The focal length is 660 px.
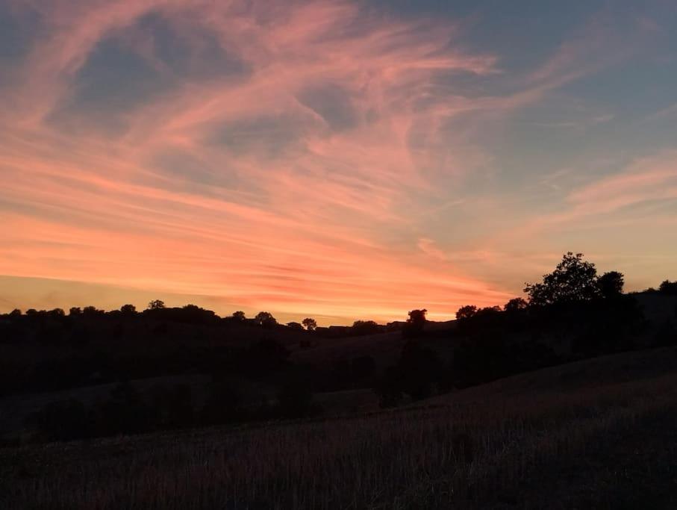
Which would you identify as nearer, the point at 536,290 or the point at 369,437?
the point at 369,437

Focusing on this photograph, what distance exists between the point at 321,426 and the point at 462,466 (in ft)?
48.7

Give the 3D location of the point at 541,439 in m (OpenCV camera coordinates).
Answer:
(3.99, 3.62, 13.05)

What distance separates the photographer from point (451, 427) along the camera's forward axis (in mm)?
15898

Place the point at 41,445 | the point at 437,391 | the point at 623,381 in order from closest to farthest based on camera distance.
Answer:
the point at 41,445
the point at 623,381
the point at 437,391

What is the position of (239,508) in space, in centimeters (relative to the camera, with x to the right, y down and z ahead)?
(-132, 339, 891)

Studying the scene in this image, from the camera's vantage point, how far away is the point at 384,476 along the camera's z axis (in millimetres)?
10516

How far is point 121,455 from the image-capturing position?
21.9 metres

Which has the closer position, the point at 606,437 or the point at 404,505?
the point at 404,505

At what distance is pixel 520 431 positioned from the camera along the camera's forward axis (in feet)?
47.6

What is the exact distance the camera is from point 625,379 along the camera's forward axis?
39312 millimetres

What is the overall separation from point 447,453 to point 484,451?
683mm

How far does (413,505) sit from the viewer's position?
8.64 meters

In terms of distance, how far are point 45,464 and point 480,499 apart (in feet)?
47.6

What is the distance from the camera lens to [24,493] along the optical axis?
34.6ft

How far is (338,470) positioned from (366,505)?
214 centimetres

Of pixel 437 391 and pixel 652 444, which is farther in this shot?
pixel 437 391

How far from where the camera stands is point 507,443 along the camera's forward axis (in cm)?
1298

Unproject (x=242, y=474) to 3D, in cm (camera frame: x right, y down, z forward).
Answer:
(-153, 350, 1059)

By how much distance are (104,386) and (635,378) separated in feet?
176

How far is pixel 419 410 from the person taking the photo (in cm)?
3406

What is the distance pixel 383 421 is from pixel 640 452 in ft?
42.2

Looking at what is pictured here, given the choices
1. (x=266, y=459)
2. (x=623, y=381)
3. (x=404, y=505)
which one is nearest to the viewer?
(x=404, y=505)
